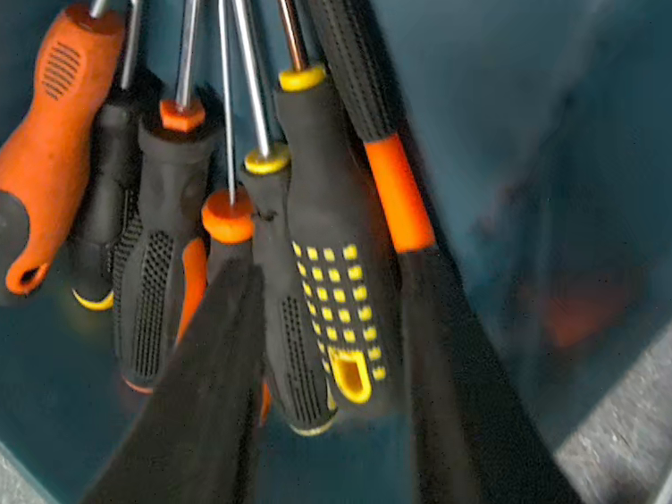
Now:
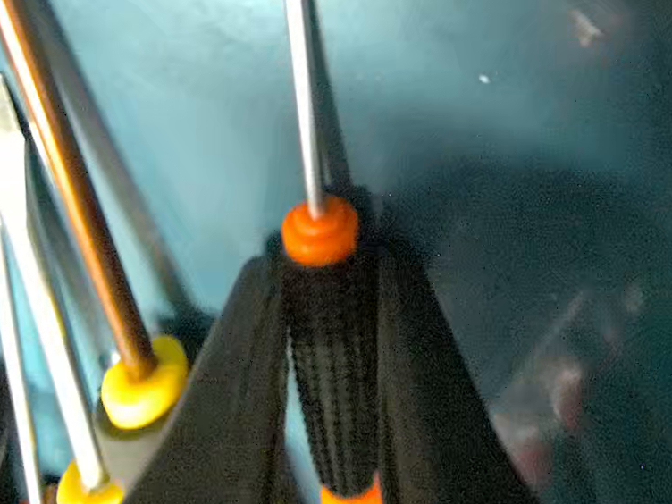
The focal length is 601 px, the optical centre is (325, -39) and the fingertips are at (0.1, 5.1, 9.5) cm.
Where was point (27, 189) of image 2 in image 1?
out of view
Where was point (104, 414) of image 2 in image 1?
[278, 84]
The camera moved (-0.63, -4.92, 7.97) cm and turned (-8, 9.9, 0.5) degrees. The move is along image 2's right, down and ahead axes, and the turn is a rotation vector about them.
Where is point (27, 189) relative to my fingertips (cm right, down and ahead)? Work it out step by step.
Match in image 1: out of view, so can't triangulate
Depth by eye: about 9.7 cm
Right of the camera: about -4.8 cm
Down from the camera: about 3.4 cm
Offset = (right, down, depth) - fingertips = (-4.8, 3.4, 9.7) - (0.1, 5.1, 9.5) = (-4.9, -1.7, 0.2) cm
If I closed now, would that point be between the fingertips? maybe
